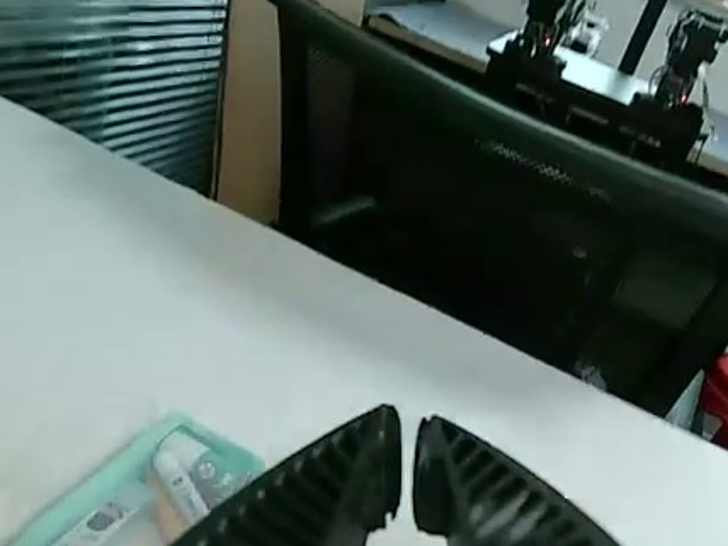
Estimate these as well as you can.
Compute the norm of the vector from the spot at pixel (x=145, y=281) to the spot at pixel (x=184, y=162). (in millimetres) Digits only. 843
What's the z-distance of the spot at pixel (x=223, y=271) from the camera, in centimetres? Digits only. 60.3
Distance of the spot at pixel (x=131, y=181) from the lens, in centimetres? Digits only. 68.6
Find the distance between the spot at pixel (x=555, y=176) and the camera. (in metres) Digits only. 0.588
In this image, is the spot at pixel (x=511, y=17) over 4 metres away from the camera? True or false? False.
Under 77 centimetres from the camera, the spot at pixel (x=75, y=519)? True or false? True.
